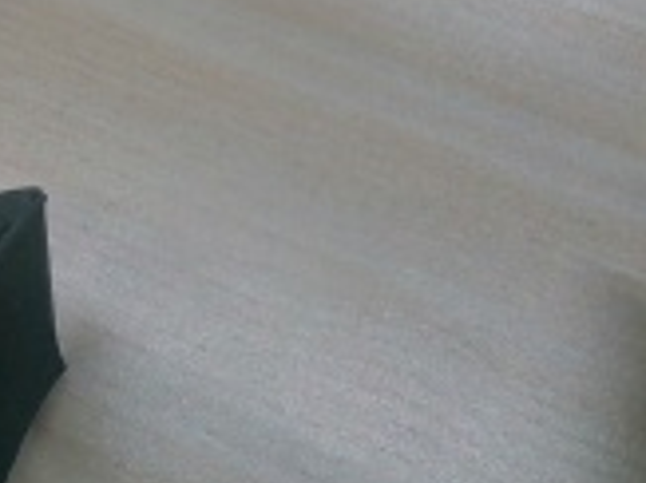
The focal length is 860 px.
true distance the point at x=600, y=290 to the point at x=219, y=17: 67 millimeters
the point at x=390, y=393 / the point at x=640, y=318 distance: 33 millimeters
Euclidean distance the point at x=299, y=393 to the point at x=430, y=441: 16 millimeters
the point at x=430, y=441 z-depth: 104 millimeters
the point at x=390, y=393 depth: 106 millimeters
